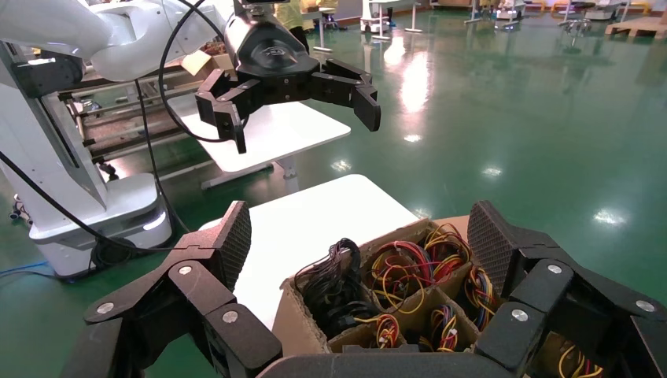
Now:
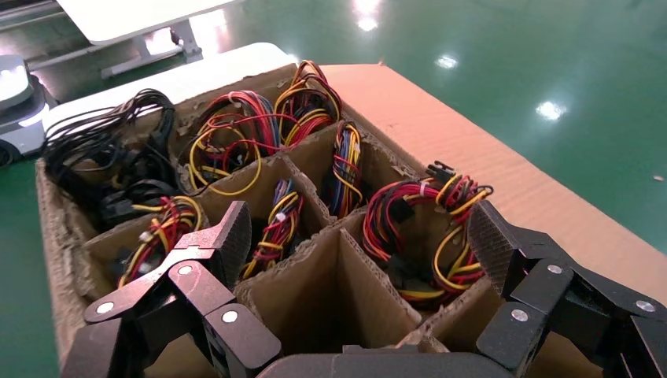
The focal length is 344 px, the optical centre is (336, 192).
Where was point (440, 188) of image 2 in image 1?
hidden
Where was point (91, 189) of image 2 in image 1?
[317, 304]
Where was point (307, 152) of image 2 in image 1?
[448, 283]
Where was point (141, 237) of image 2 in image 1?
[380, 341]
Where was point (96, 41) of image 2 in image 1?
[229, 172]
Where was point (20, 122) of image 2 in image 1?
[144, 226]
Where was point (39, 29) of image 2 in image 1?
[157, 150]
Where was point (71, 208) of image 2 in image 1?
[312, 317]
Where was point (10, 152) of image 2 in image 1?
[130, 250]
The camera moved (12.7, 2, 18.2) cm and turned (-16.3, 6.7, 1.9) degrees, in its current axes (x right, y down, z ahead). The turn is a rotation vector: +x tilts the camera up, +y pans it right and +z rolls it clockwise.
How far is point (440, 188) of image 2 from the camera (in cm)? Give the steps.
Match in image 1: hidden, so can't triangulate
Estimated depth ~ 25.4 cm
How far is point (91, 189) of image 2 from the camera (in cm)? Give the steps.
Match in image 1: (317, 304)
Lens distortion: small
Without the rotation = (317, 304) rotated by (16.3, -6.7, -1.9) degrees = (280, 204)
Shift in x = 280 - 91 = 189 px
Pixels from centre = 280 - 336 = -56 px
Depth = (focal length * move right - pixels from centre * move ahead) / shift = (344 * 12.7 - (-56) * 18.2) / 189 = (4368.8 - (-1019.2)) / 189 = 5388 / 189 = 28.5 cm
